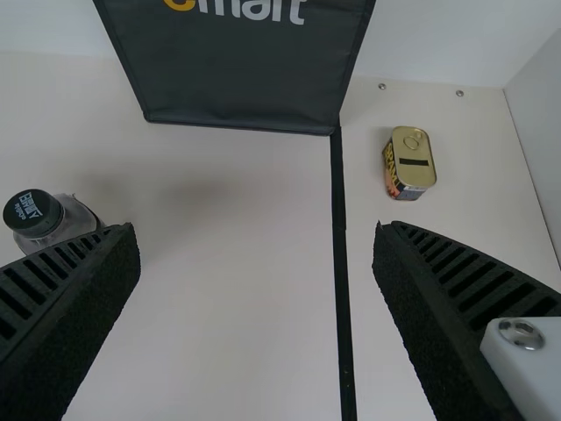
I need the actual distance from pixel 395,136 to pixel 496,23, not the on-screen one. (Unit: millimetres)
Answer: 232
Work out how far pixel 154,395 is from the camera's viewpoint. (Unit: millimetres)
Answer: 373
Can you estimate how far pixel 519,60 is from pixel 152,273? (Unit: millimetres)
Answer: 653
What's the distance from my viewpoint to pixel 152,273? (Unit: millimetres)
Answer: 429
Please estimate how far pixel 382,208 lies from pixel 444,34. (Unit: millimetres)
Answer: 290
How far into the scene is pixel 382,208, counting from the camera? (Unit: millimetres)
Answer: 492
